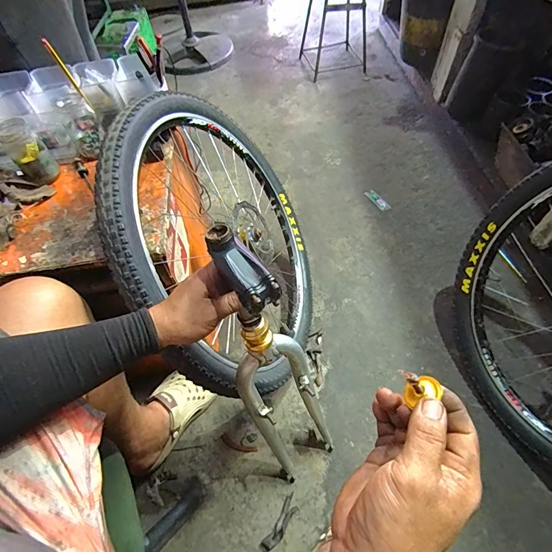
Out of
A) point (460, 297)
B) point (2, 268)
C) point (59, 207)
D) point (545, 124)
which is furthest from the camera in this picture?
point (545, 124)

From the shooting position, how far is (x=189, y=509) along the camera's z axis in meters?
0.765

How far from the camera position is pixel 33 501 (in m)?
0.393

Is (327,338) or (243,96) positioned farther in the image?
(243,96)

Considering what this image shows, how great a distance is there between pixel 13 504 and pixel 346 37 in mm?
2214

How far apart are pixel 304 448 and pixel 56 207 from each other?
2.367 ft

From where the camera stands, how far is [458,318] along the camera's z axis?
925mm

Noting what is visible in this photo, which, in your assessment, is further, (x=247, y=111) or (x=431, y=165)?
(x=247, y=111)

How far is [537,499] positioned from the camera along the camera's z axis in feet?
2.475

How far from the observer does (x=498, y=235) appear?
2.688 ft

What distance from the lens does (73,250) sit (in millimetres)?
596

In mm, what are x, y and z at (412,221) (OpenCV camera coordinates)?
(448, -179, 1194)

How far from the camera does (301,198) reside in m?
1.291

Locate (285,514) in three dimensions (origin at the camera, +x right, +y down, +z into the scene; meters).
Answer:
(0.021, 0.501, 0.762)

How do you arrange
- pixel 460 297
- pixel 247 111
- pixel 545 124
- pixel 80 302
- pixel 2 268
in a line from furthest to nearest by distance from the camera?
pixel 247 111 > pixel 545 124 > pixel 460 297 > pixel 2 268 > pixel 80 302

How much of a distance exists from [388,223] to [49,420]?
1048 millimetres

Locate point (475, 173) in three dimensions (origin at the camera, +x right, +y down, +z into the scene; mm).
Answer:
(700, -359, 1282)

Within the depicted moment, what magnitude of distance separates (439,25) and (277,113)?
0.701 m

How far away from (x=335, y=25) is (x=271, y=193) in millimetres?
1447

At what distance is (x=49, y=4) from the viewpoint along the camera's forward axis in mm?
796

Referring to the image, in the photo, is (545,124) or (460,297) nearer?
(460,297)

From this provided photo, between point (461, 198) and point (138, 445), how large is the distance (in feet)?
3.957

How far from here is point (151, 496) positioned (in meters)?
0.804
